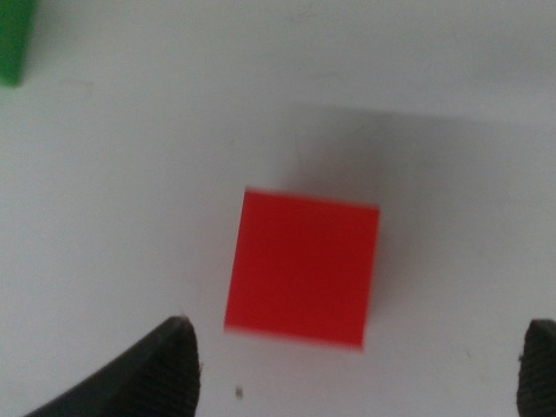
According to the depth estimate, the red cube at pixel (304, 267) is 189 millimeters from the camera.
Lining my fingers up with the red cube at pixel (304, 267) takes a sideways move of 16 millimeters to the left.
